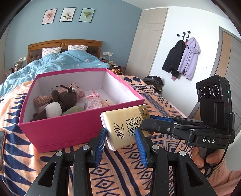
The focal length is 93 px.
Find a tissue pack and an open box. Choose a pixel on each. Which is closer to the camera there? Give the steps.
Tissue pack: pixel (125, 125), depth ≈ 12.3 cm
Open box: pixel (63, 132), depth ≈ 14.8 cm
Depths: 12.3 < 14.8
Closer: tissue pack
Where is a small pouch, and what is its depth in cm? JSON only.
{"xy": [92, 103], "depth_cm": 26.8}
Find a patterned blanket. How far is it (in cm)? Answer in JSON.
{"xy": [128, 173], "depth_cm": 17.3}
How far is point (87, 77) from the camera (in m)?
0.353
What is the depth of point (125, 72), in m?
2.572
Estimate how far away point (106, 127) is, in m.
0.116
